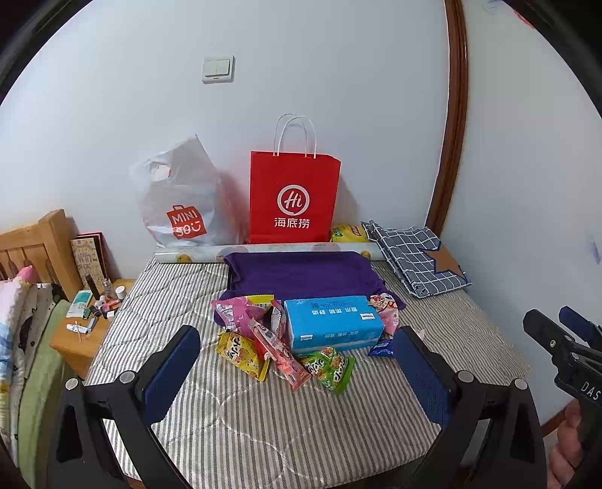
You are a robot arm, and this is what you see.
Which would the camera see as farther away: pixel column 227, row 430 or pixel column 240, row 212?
pixel column 240, row 212
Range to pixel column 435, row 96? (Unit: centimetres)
55.0
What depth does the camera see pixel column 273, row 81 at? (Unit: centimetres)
49.5
